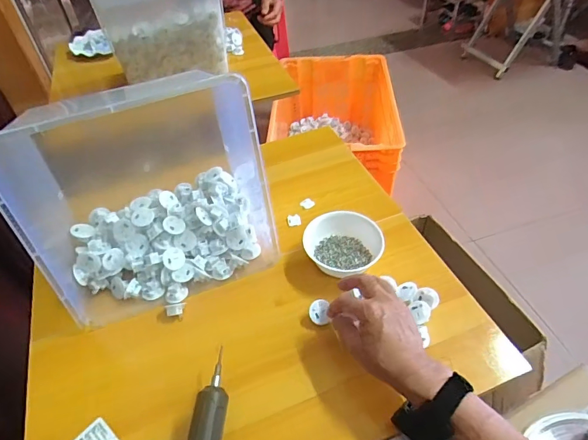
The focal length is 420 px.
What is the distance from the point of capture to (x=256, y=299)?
60.3 centimetres

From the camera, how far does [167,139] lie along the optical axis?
63.5 cm

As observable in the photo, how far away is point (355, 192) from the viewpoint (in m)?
0.738

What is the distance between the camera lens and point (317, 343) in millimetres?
551

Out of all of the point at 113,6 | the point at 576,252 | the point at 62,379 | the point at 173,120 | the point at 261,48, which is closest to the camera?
the point at 62,379

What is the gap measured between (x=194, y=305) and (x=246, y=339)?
0.304 feet

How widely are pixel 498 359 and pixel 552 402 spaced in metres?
0.273

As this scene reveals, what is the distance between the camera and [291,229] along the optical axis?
69.7 centimetres

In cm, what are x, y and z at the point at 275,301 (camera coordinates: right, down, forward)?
(-2.7, 11.7, 60.0)

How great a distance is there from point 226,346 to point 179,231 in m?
0.184

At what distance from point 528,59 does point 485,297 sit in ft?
4.178

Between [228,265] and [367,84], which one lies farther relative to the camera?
[367,84]

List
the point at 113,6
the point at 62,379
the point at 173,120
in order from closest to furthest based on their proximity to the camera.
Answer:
the point at 62,379, the point at 173,120, the point at 113,6

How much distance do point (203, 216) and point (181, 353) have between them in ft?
0.652

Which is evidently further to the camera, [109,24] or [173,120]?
[109,24]

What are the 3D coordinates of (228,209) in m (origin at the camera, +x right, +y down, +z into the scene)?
(-0.103, -0.017, 0.651)

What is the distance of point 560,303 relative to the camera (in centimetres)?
142.3

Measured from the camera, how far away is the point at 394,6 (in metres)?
2.250

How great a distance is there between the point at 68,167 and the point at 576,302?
151.5cm

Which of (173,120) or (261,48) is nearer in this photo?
(173,120)

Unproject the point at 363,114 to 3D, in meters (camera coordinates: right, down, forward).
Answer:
(0.257, -0.393, 1.544)

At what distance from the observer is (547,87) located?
1685mm

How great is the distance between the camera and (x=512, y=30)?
179.4cm
